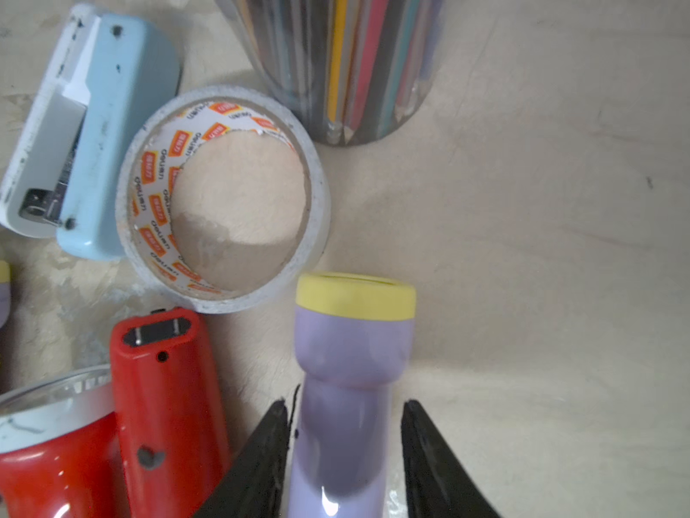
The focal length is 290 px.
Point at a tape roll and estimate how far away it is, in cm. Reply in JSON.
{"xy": [208, 112], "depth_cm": 13.2}
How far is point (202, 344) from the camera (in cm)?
12.1
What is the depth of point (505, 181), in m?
0.136
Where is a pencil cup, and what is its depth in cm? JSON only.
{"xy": [343, 58], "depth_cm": 9.2}
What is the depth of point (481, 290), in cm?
13.3
